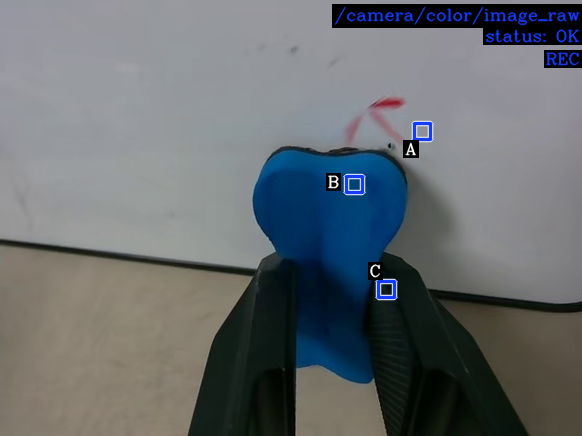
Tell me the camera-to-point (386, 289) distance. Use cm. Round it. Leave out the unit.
8
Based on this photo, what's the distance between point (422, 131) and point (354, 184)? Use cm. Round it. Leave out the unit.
2
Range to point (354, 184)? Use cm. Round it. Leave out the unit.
8
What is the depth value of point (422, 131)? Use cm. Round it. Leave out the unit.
8
